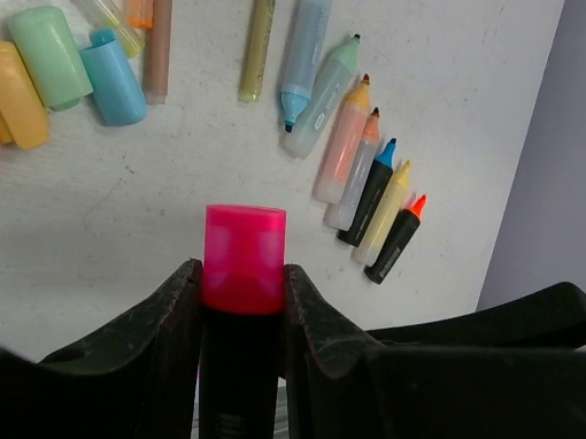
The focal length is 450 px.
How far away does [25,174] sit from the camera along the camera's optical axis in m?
0.208

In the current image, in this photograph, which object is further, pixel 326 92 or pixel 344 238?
pixel 344 238

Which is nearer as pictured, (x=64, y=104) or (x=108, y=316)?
(x=64, y=104)

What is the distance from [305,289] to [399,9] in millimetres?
336

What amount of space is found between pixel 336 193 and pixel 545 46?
1.422 ft

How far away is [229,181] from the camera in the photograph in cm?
29.5

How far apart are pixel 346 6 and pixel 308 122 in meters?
0.094

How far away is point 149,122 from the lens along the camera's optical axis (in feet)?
0.807

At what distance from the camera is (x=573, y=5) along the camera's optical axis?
65.8 cm

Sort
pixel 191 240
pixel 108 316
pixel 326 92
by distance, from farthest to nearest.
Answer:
pixel 326 92 > pixel 191 240 > pixel 108 316

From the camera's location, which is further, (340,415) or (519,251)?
(519,251)

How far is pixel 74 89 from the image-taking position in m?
0.197

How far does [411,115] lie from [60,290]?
1.083 feet

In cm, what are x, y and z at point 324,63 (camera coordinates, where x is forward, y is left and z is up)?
(32.8, -2.3, 11.3)

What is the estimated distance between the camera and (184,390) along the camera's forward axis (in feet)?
0.326

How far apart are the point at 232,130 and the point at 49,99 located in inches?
4.61

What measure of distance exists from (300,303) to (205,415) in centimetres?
7.1

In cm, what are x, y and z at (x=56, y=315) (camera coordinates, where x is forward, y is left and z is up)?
(23.5, 12.8, -5.2)

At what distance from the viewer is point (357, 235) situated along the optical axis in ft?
1.273

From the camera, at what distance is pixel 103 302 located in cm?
25.2

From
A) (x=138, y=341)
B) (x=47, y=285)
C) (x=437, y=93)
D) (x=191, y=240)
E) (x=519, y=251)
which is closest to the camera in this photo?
(x=138, y=341)

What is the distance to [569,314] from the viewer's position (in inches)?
6.30

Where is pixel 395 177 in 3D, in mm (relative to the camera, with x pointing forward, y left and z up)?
(415, -92, 38)
